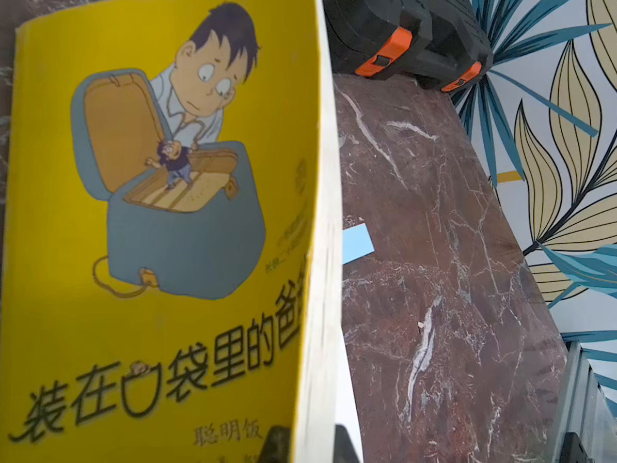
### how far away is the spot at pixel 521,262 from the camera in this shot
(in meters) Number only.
0.537

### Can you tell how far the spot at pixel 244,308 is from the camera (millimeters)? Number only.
108

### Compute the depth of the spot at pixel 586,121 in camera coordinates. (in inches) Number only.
20.8

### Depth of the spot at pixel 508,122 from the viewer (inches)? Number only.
23.5

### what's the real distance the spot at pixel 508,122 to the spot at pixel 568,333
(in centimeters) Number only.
35.4

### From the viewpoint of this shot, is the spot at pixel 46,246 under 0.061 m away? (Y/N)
N.

